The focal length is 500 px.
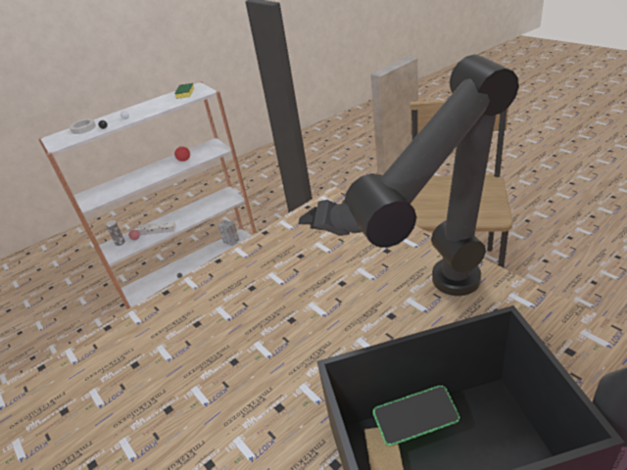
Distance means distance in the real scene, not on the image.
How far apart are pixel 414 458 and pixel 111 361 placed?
798mm

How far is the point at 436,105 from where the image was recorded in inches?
87.67

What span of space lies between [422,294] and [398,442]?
1.548 ft

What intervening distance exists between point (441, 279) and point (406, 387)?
1.245 feet

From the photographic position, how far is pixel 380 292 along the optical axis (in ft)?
4.48

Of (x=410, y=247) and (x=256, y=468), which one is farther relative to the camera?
(x=410, y=247)

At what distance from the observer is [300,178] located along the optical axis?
2.61 m

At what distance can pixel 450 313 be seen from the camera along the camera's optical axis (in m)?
1.27

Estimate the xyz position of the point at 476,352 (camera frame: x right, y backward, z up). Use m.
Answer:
(0.333, -1.023, -0.241)

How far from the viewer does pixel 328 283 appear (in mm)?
1422

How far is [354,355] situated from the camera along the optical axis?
0.94 metres

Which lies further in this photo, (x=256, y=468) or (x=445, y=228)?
(x=445, y=228)

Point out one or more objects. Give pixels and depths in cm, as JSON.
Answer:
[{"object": "phone", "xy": [415, 415], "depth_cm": 97.8}]

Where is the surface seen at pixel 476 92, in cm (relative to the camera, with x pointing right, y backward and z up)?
(32.1, -98.7, 28.1)

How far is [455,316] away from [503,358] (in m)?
0.22

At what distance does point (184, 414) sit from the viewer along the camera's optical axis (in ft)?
3.75

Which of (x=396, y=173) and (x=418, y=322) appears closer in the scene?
(x=396, y=173)

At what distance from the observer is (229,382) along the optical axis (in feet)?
3.93
